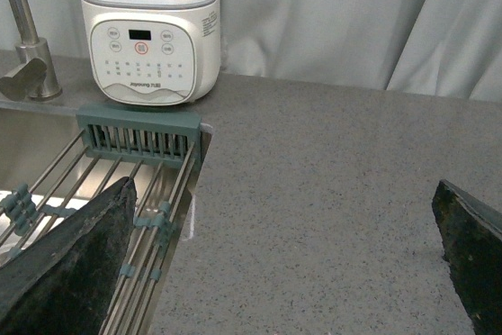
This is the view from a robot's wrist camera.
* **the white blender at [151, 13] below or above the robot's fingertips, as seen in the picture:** Above.
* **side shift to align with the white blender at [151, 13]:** 13.7 centimeters left.
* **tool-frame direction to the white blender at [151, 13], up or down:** Down.
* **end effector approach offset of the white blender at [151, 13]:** 40.5 centimeters.
